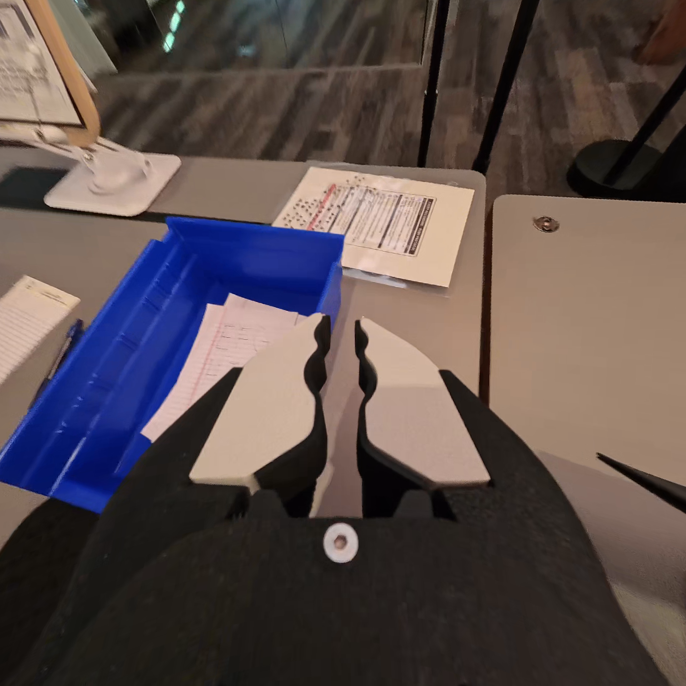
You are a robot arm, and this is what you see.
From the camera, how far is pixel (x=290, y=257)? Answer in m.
0.33 m or so.
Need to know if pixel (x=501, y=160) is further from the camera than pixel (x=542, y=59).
no
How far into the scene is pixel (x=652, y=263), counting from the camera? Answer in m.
Looks like 0.39 m.
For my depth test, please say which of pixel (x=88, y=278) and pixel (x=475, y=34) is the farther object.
Pixel (x=475, y=34) is the farther one.
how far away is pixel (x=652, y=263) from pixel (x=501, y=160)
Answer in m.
It's about 1.49 m.
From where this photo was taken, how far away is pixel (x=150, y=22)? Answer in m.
It's 2.87 m away.
